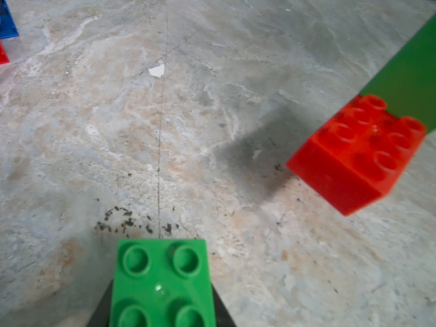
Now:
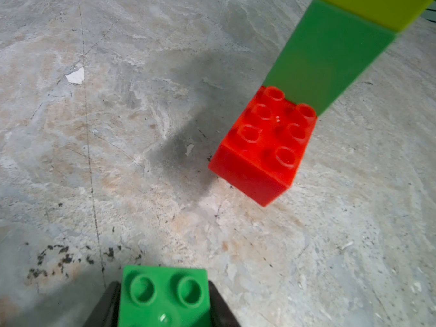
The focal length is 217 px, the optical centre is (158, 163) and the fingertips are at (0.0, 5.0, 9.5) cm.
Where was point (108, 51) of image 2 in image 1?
[188, 53]
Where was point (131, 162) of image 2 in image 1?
[197, 153]
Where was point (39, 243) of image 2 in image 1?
[108, 202]
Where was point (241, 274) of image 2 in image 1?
[300, 289]
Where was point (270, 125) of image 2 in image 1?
[366, 132]
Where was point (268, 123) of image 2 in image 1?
[365, 130]
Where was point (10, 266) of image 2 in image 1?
[82, 214]
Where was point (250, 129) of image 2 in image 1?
[345, 129]
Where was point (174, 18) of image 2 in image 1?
[254, 33]
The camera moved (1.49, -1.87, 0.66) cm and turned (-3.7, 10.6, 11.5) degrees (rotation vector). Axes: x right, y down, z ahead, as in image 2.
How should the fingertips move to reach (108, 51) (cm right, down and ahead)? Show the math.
Match in image 1: (188, 53)
Lens distortion: small
Corrected for the turn = (188, 53) rotated by (3.7, -10.6, -11.5) degrees = (123, 35)
Parallax in y = 35 - 51 = -16 px
Pixels from centre = 35 - 163 = -128 px
Depth = (focal length * move down - pixels from centre * move ahead) / parallax = (217 * (-1.87) - (-128) * 0.66) / (-16) = (-405.79 - (-84.48)) / (-16) = -321.31 / (-16) = 20.1 cm
Right of the camera ≈ -4.7 cm
Down from the camera ≈ -9.7 cm
Offset = (right, down, depth) - fingertips = (-4.7, -9.7, 20.1) - (0.0, 5.0, 9.5) = (-4.7, -14.7, 10.6) cm
Between the fingers? no
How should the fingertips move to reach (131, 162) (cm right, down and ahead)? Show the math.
Match in image 1: (197, 153)
Lens distortion: small
Corrected for the turn = (197, 153) rotated by (3.7, -10.6, -11.5) degrees = (153, 136)
Parallax in y = 136 - 162 = -26 px
Pixels from centre = 136 - 163 = -27 px
Depth = (focal length * move down - pixels from centre * move ahead) / parallax = (217 * (-1.87) - (-27) * 0.66) / (-26) = (-405.79 - (-17.82)) / (-26) = -387.97 / (-26) = 14.9 cm
Right of the camera = (x - centre x) * depth / focal length = (131 - 158) * 14.9 / 217 = -1.9 cm
Down from the camera = (y - centre y) * depth / focal length = (162 - 163) * 14.9 / 217 = -0.1 cm
Offset = (right, down, depth) - fingertips = (-1.9, -0.1, 14.9) - (0.0, 5.0, 9.5) = (-1.9, -5.1, 5.4) cm
Between the fingers? no
